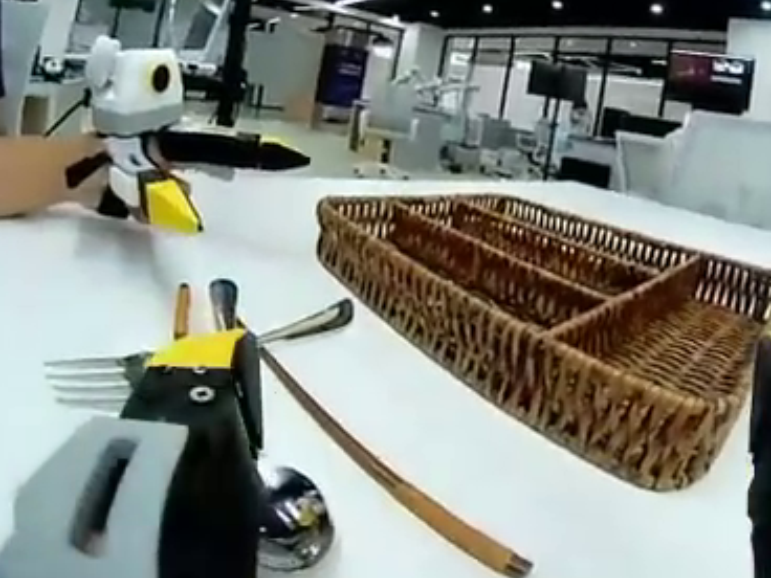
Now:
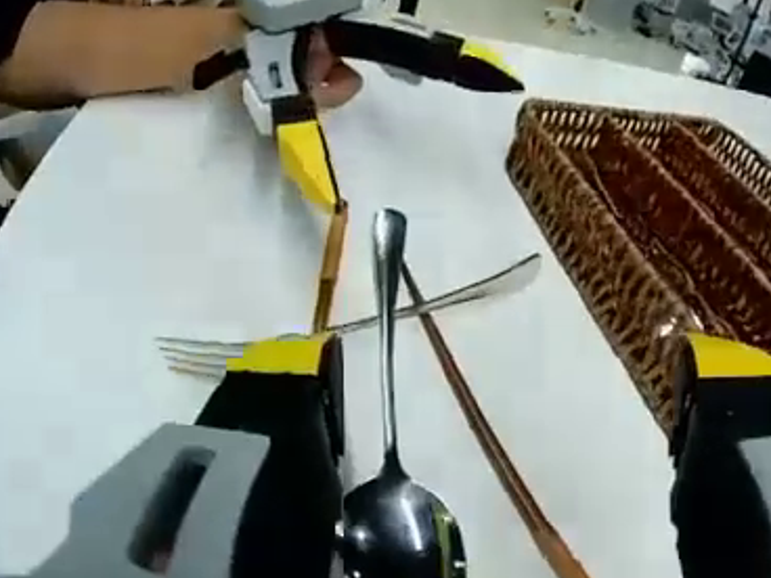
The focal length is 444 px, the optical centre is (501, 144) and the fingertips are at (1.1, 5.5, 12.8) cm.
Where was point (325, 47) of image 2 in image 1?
[159, 154]
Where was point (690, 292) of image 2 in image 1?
[492, 303]
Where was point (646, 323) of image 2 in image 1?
[456, 329]
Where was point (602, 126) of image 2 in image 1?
[394, 213]
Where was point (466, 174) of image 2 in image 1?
[279, 259]
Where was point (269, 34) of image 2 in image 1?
[122, 138]
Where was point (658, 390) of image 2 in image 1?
[475, 373]
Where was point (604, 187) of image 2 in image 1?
[405, 259]
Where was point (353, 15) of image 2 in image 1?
[177, 126]
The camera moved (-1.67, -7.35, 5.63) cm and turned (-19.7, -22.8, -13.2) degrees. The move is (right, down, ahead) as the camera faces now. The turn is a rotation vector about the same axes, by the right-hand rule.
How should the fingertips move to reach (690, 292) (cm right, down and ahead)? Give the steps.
Match in image 1: (492, 303)
Lens distortion: large, but it mostly cancels out here
Without the rotation = (492, 303) rotated by (19.7, 22.8, 13.2) degrees = (652, 162)
Disparity in y = 162 - 292 = -130 px
Pixels from centre = 162 - 144 = 18 px
Depth = (focal length · move down - pixels from centre · move ahead) / disparity = (444 · (-7.35) - 18 · 5.63) / (-130) = (-3263.4 - 101.34) / (-130) = -3364.74 / (-130) = 25.9 cm
Right of the camera ≈ 12.3 cm
Down from the camera ≈ 9.6 cm
From the fingertips = (right, down, depth) - fingertips = (12.3, 9.6, 25.9) - (1.1, 5.5, 12.8) = (11.2, 4.1, 13.1) cm
Between the fingers? no
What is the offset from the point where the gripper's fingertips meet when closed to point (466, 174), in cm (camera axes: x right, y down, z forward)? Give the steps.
Match in image 1: (279, 259)
Lens distortion: too large to triangulate
Depth by eye ≈ 32.2 cm
Right of the camera = (x - centre x) · depth / focal length = (466 - 501) · 32.2 / 444 = -2.5 cm
Down from the camera = (y - centre y) · depth / focal length = (174 - 144) · 32.2 / 444 = 2.2 cm
From the fingertips = (right, down, depth) - fingertips = (-2.5, 2.2, 32.2) - (1.1, 5.5, 12.8) = (-3.6, -3.3, 19.4) cm
Between the fingers? no
